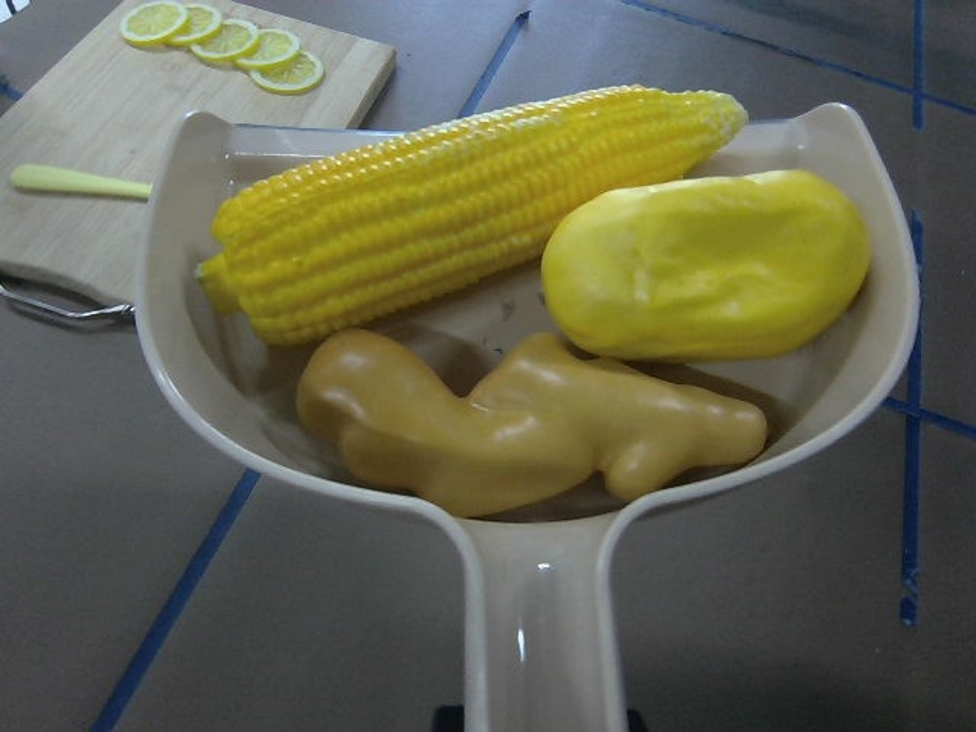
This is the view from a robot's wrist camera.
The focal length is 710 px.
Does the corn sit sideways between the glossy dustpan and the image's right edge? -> no
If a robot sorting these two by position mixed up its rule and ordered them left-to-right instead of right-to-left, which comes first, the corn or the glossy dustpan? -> the corn
